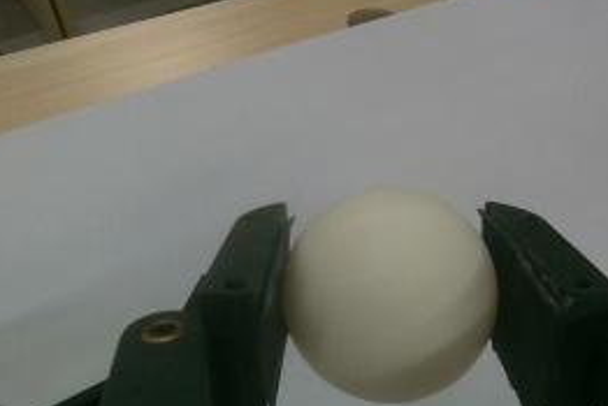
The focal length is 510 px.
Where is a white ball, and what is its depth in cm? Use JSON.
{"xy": [388, 300], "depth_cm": 7.6}
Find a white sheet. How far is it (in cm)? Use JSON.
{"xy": [551, 93], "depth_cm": 34.1}
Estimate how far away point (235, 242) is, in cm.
8.9
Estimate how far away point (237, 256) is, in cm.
8.5
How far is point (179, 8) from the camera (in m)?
1.573
